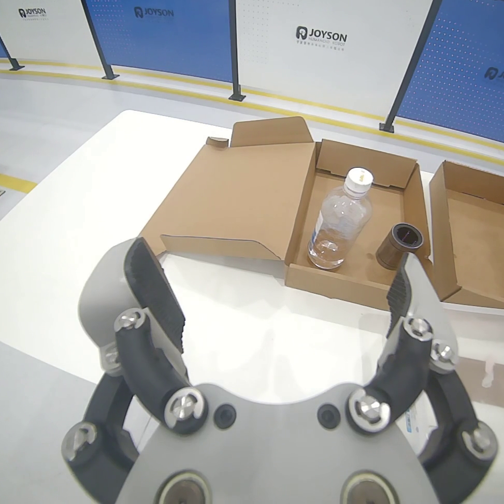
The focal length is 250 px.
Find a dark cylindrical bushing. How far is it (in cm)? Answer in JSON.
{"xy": [400, 246], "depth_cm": 37.9}
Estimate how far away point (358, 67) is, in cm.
194.7
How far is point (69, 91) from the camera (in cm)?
234.5
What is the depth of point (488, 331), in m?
0.375
